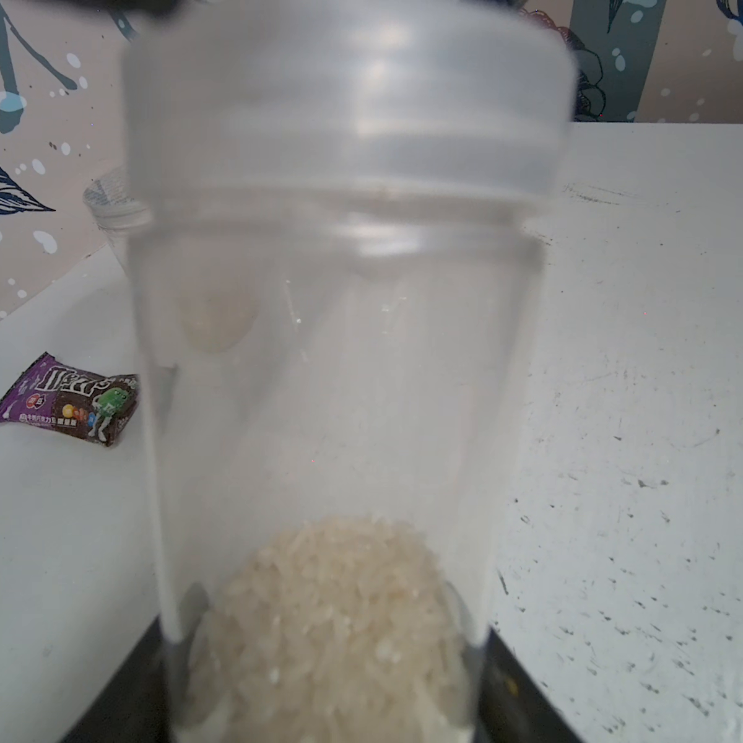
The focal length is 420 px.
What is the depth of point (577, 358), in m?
0.27
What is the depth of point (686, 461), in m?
0.21
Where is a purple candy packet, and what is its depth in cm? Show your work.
Location: (61, 398)
Opposite edges: (59, 431), (73, 368)
Size in the image = √((73 − 59)² + (431 − 368)²) = 65 px
Actual size ≈ 4.5 cm
Depth = focal length × actual size ÷ size in the image = 420 × 4.5 ÷ 65 = 29.1 cm
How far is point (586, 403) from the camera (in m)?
0.24
